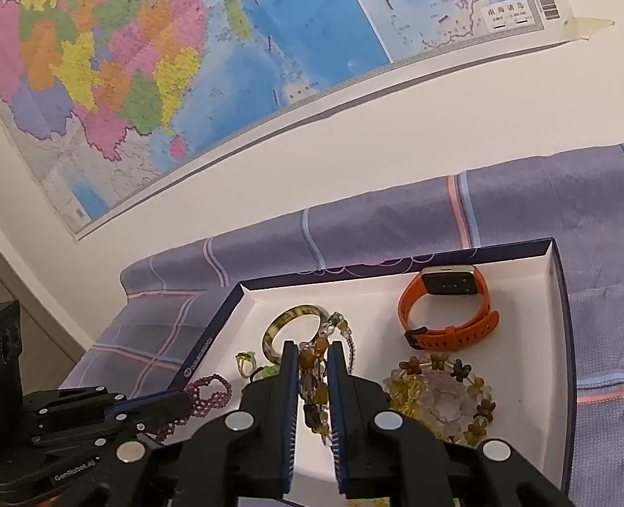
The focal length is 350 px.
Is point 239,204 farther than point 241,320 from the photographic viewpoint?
Yes

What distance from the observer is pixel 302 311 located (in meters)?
0.32

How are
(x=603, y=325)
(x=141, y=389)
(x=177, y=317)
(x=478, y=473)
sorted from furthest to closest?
(x=177, y=317) > (x=141, y=389) > (x=603, y=325) > (x=478, y=473)

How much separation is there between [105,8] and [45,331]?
139.5 cm

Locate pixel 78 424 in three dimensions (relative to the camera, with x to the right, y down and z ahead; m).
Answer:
(-0.165, 0.120, 0.188)

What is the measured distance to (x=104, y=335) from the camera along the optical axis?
1.721ft

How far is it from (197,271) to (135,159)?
0.632 feet

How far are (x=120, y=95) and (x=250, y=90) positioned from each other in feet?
0.66

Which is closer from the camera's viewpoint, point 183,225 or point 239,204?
point 239,204

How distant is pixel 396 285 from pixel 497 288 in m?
0.08

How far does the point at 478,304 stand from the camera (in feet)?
0.74

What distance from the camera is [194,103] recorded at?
0.35 meters

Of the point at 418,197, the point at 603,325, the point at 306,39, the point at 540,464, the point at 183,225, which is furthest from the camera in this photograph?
the point at 183,225

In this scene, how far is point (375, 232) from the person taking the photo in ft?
1.14

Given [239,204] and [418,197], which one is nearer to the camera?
[418,197]

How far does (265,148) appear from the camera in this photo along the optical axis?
36.7cm

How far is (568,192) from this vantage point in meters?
0.24

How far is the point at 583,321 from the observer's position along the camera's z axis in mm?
170

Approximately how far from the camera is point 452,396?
17.3 cm

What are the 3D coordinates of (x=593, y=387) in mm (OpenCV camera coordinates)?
(156, 72, 138)

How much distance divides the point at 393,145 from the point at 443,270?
0.441 feet

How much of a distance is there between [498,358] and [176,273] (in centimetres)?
49.0

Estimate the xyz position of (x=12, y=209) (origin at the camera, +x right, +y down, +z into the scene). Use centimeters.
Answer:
(-97.6, -15.2, 83.5)
